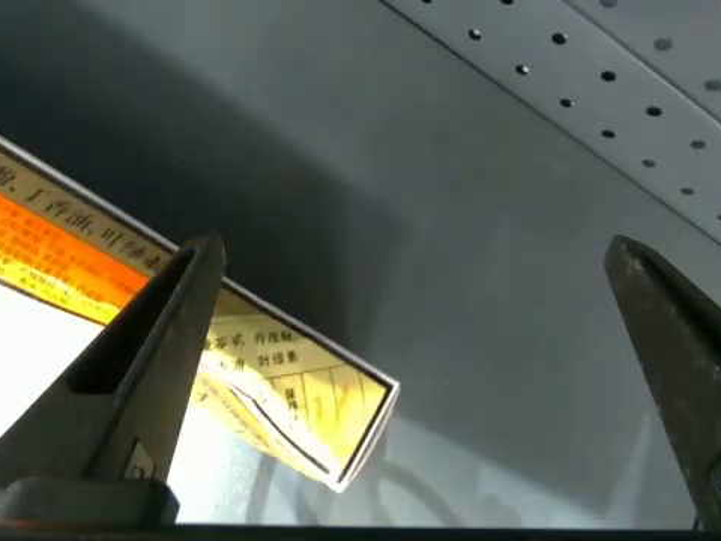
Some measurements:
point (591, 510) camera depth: 21.7 cm
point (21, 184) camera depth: 13.5 cm
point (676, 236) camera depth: 24.4 cm
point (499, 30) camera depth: 18.8 cm
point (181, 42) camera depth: 19.3 cm
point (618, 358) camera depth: 23.0 cm
